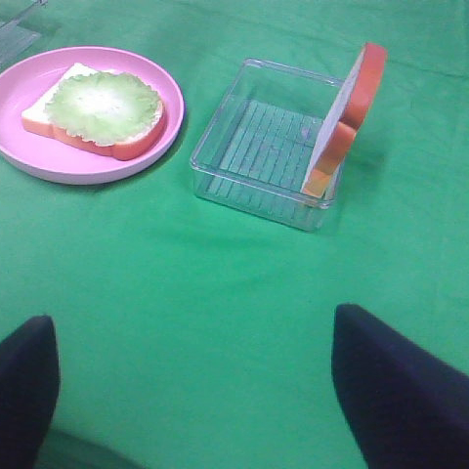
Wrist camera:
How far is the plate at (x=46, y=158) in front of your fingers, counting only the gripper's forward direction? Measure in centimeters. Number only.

37.8

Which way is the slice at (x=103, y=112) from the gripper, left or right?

left

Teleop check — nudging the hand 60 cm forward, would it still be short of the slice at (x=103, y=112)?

Nope.

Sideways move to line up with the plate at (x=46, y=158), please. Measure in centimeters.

left by 13.4

